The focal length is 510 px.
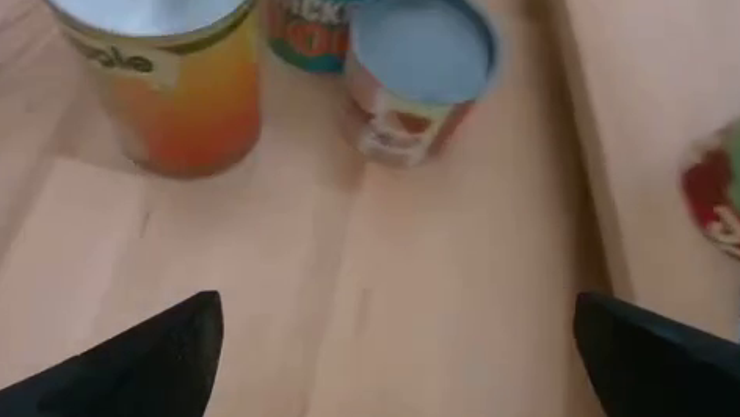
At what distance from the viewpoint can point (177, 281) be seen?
213 millimetres

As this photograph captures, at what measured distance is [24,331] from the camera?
0.19 m

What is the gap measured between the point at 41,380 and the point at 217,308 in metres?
0.04

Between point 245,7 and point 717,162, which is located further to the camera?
point 717,162

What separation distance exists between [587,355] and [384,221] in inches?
5.71

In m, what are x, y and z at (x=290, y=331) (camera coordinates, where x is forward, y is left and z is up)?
(0.216, 0.034, -0.053)

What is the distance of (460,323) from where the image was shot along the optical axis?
0.23 metres

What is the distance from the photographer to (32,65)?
234mm

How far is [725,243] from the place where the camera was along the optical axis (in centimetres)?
21.5

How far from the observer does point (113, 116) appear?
19.1cm

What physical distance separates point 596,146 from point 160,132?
183mm

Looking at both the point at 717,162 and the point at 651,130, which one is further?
the point at 651,130

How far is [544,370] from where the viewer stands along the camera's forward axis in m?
0.23

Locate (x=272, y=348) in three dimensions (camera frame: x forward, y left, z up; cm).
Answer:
(21.1, 4.1, -5.9)

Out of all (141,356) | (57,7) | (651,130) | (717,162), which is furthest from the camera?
(651,130)

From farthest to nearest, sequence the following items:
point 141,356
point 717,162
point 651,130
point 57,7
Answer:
point 651,130, point 717,162, point 57,7, point 141,356

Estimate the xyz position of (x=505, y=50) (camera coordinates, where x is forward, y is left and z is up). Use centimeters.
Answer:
(29.4, -7.7, 9.0)

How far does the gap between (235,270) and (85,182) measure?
0.08 metres

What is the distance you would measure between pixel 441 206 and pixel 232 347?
0.383 feet

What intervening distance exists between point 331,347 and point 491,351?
0.07 meters

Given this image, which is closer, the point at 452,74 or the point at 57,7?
the point at 57,7

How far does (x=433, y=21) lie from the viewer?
8.68 inches

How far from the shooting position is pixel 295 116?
252 millimetres
